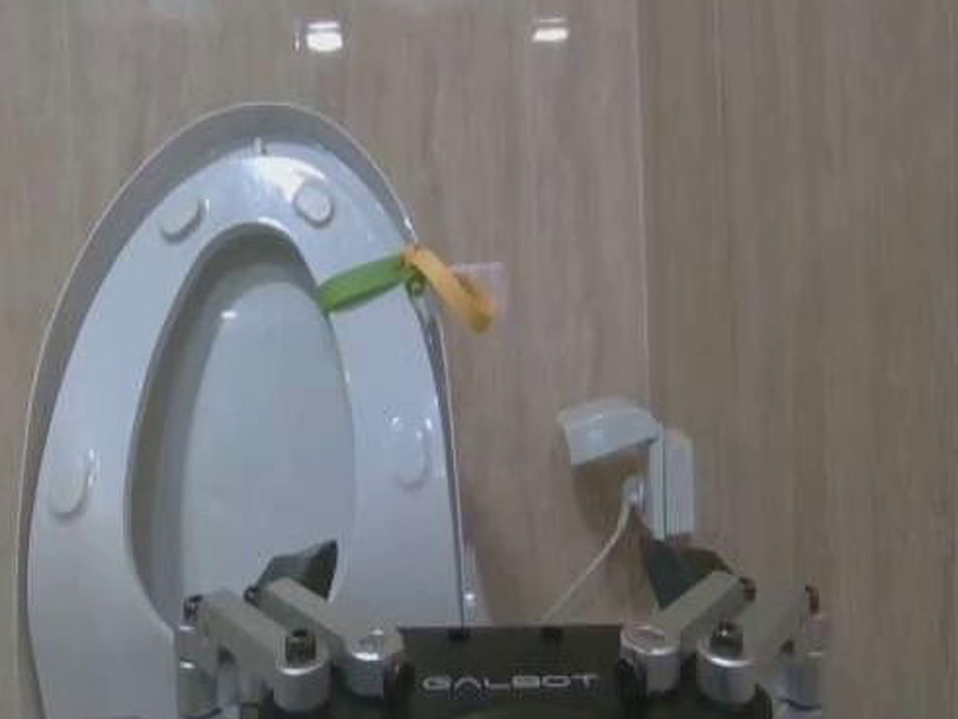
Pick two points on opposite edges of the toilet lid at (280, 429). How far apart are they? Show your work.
Real size ≈ 37.9 cm
Edge pixels: (26, 452), (448, 414)
Apparent size = √((448 - 26)² + (452 - 414)²) = 424 px
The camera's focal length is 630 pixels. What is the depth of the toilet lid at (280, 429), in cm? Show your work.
Distance from the camera = focal length · real size / apparent size = 630 · 37.9 / 424 = 56.3 cm
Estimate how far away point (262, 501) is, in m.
0.619
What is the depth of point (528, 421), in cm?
93.2
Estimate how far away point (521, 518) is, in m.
0.929
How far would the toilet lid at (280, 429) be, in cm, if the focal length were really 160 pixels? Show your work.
Distance from the camera = focal length · real size / apparent size = 160 · 37.9 / 424 = 14.3 cm
